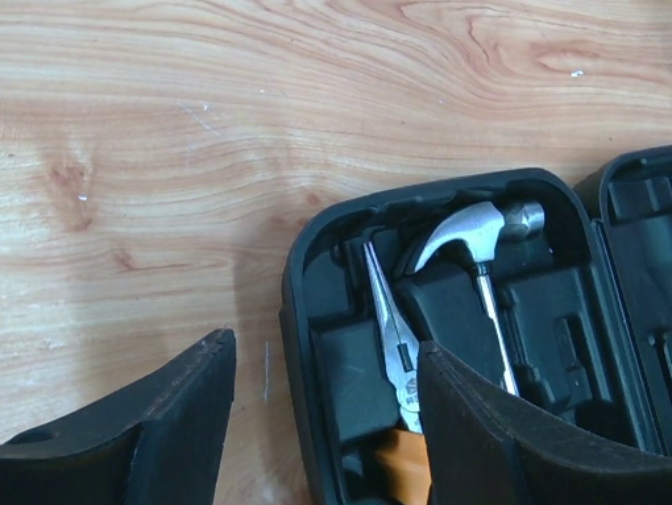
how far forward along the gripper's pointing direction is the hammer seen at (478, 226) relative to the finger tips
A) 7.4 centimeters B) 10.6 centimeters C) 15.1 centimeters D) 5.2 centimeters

A

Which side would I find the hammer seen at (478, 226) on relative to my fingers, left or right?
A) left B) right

B

